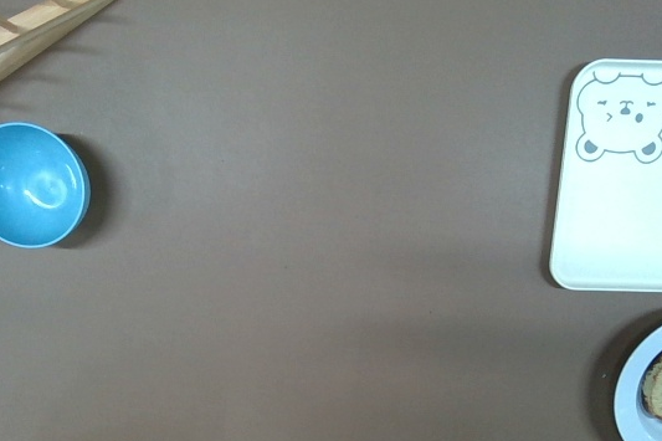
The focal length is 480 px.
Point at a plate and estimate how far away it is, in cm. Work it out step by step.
Location: (631, 201)
Edges: (629, 60), (629, 290)
Size in pixels = 290 - 60 = 230 px
Actual size ≈ 27.0 cm
Depth = focal length * actual size / size in pixels = 480 * 27.0 / 230 = 56.3 cm
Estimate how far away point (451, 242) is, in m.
0.59
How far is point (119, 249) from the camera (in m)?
0.59
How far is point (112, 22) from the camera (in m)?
0.54
